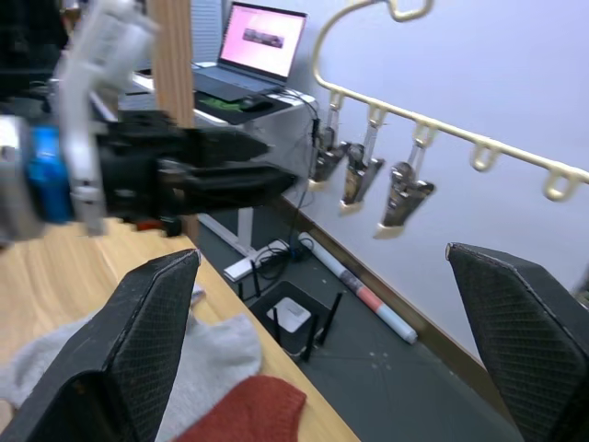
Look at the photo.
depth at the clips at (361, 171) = 26.1 cm
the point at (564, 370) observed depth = 6.2 cm
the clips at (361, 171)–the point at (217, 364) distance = 23.4 cm
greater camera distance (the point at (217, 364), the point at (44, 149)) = the point at (217, 364)
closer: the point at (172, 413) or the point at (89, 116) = the point at (89, 116)
